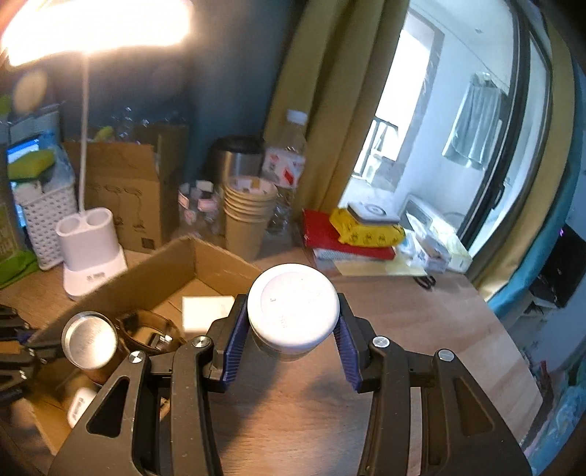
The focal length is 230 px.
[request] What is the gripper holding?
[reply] A round object with a white top
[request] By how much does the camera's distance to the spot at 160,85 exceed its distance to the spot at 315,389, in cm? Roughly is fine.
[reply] 5
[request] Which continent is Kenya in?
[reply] Africa
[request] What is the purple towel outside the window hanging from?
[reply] The cloth hanging outside the window is pale grey-blue, not purple.
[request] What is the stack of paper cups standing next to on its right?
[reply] A clear plastic bottle
